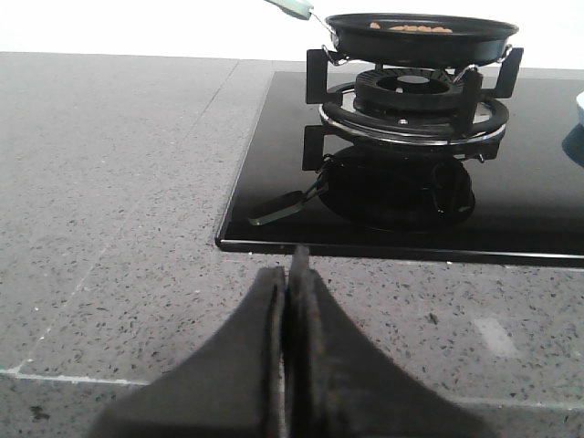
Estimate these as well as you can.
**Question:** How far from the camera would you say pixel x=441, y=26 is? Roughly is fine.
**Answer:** I'd estimate 46 centimetres.

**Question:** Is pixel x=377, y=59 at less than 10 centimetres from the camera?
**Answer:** No

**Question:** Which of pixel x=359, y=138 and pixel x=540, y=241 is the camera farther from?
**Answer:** Pixel x=359, y=138, I'd say.

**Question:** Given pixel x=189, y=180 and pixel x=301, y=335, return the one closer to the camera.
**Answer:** Should be pixel x=301, y=335.

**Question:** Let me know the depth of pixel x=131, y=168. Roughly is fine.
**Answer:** That's 34 centimetres.

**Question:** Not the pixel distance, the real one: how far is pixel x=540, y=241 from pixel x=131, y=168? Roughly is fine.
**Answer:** Estimated: 28 centimetres.

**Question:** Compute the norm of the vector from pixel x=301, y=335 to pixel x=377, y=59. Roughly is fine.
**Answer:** I'd say 31 centimetres.

